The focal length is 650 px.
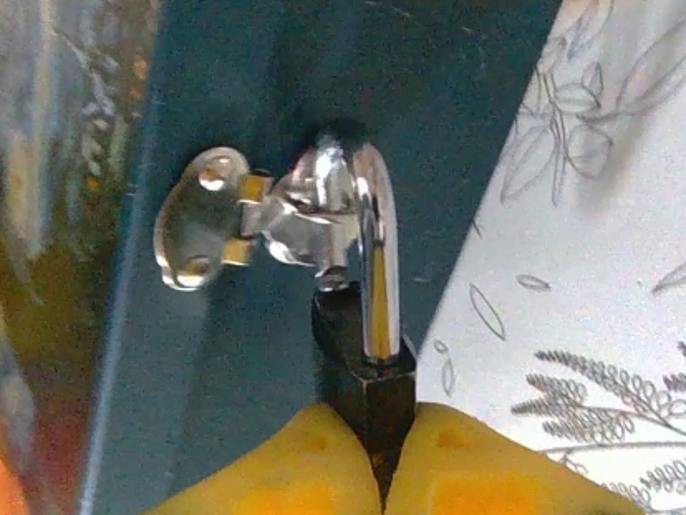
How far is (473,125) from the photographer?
11.4cm

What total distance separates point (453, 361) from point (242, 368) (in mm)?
55

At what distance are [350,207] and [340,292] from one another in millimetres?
13

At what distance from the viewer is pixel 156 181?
8.4cm

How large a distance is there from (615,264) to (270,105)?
66mm

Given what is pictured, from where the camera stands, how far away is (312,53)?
0.285 ft

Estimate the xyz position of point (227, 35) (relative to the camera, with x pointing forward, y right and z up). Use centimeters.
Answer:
(8.0, -1.4, 2.8)

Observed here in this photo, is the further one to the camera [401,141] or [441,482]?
[401,141]

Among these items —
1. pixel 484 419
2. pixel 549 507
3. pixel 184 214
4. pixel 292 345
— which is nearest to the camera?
pixel 549 507

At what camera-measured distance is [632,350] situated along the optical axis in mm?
111

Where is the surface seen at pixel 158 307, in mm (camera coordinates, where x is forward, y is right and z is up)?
(93, -26, -7)

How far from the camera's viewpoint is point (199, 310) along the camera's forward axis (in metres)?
0.10

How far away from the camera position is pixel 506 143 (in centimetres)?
12.7

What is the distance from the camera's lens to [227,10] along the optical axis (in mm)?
78

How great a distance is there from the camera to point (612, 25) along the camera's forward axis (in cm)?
10.7

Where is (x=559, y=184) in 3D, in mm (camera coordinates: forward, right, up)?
(119, 41, 14)

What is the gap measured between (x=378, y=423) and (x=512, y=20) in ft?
0.23

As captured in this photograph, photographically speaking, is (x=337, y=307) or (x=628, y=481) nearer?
(x=337, y=307)

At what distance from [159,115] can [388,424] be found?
49 millimetres

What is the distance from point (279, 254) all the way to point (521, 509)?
0.149ft

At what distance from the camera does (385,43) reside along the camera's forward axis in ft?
0.30

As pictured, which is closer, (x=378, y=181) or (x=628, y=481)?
(x=378, y=181)

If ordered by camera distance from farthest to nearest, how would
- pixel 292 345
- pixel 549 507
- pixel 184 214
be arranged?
1. pixel 292 345
2. pixel 184 214
3. pixel 549 507
